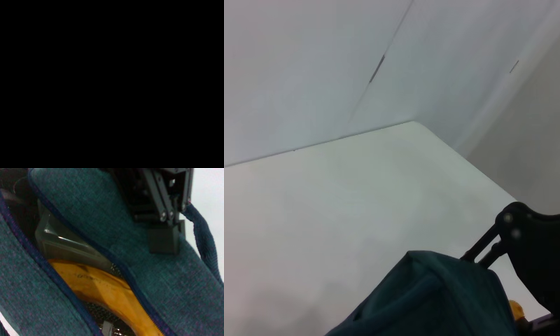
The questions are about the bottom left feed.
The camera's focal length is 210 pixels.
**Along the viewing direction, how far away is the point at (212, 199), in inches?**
16.6 inches

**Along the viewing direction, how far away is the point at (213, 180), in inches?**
17.1 inches

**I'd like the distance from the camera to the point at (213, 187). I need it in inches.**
16.9 inches

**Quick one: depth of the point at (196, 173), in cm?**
42.6 centimetres

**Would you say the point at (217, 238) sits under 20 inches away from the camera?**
yes

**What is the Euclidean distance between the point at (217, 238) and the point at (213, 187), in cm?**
10.8 centimetres

